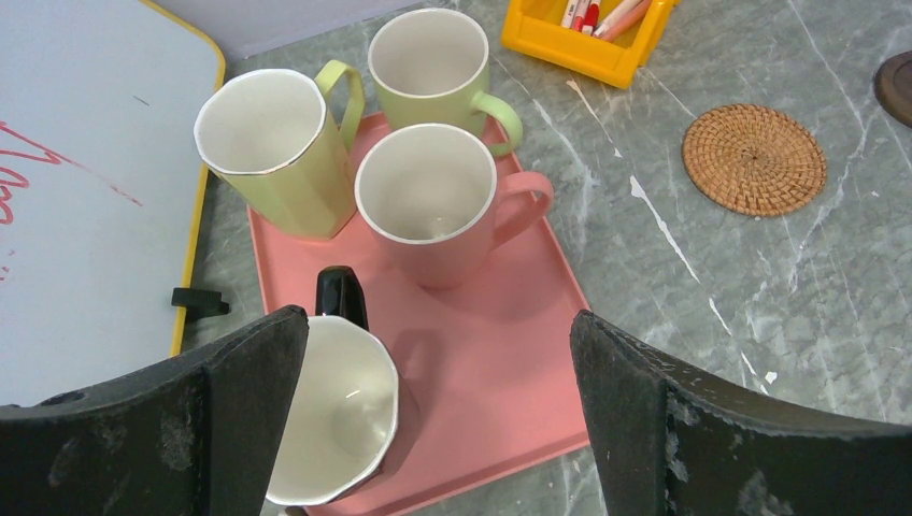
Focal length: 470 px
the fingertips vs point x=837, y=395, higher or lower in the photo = higher
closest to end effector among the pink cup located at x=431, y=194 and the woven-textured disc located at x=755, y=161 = pink cup
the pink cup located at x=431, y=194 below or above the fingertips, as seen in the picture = above
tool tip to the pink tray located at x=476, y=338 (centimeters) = 18.7
